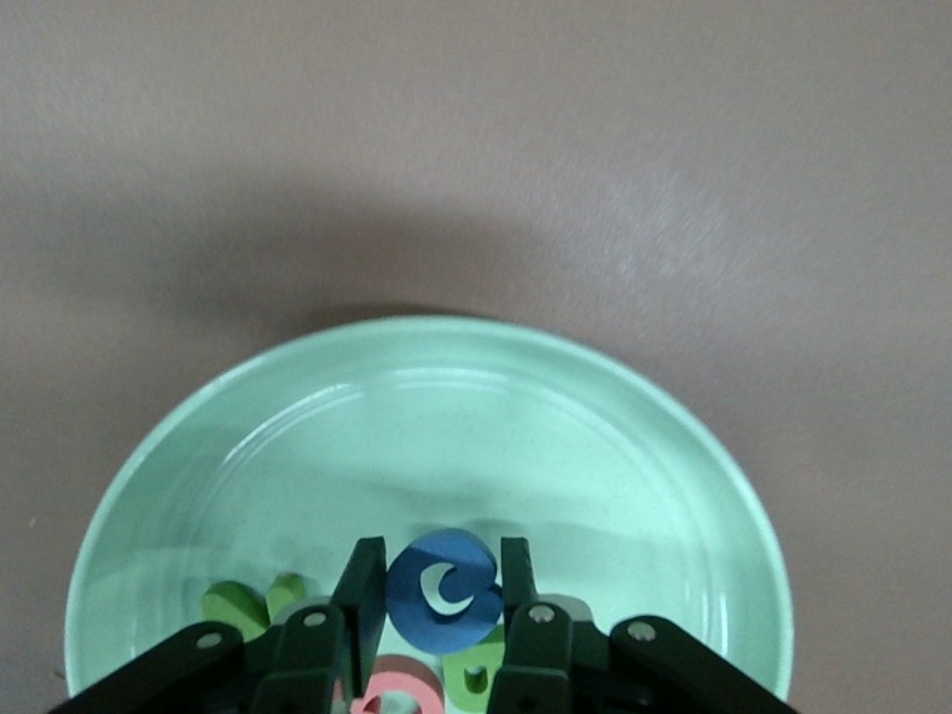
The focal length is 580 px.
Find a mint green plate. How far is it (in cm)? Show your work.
Pixel: (405, 427)
Opposite edges: (102, 504), (761, 507)
Size in pixels = sqrt((761 - 102)^2 + (507 - 504)^2) = 659 px
Physical size ≈ 16.9 cm
Depth = focal length * physical size / size in pixels = 580 * 16.9 / 659 = 14.9 cm
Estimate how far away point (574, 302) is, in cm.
16.4
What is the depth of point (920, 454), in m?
0.174
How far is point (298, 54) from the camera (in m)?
0.151
